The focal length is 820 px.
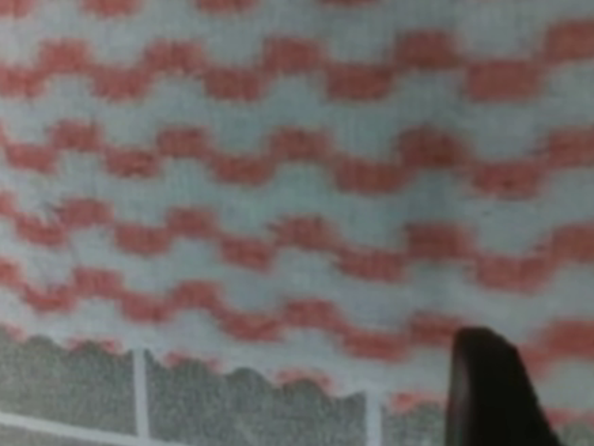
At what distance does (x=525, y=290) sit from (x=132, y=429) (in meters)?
0.086

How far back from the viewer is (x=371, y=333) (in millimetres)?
148

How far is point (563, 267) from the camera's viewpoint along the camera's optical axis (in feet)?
0.441

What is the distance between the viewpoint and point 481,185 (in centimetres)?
13.6

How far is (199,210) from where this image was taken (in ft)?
0.510

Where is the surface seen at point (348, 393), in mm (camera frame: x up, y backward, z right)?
(-31, -153, 9)

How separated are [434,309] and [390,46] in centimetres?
4.5

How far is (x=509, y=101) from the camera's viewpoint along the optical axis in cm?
13.1

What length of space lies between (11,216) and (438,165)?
90 millimetres

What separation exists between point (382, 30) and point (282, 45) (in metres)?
0.018

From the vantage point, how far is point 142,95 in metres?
0.155

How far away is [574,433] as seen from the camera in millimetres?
141

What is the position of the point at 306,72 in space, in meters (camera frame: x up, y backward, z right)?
(0.026, -0.142, 0.002)

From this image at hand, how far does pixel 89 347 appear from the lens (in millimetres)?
172

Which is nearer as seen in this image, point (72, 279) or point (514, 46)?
point (514, 46)

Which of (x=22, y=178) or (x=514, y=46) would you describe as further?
(x=22, y=178)

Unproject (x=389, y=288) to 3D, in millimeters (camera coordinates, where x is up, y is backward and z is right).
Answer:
(-12, -145, 16)

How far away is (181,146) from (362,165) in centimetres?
3.5

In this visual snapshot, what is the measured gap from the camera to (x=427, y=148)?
138mm

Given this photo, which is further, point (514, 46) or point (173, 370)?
point (173, 370)

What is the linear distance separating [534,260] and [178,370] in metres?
0.073
